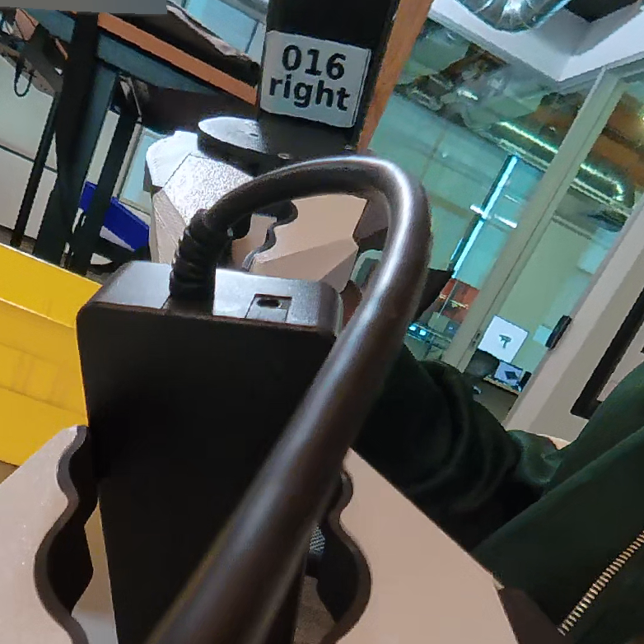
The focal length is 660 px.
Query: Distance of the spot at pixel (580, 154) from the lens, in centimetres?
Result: approximately 422.7 centimetres
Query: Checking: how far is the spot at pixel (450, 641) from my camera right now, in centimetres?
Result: approximately 7.8 centimetres
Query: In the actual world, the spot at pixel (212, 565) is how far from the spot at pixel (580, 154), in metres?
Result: approximately 4.451 metres
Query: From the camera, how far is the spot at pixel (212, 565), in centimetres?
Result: approximately 5.3 centimetres
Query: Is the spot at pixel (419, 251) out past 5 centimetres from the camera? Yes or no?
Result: yes
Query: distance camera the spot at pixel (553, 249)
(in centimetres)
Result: approximately 518.9 centimetres
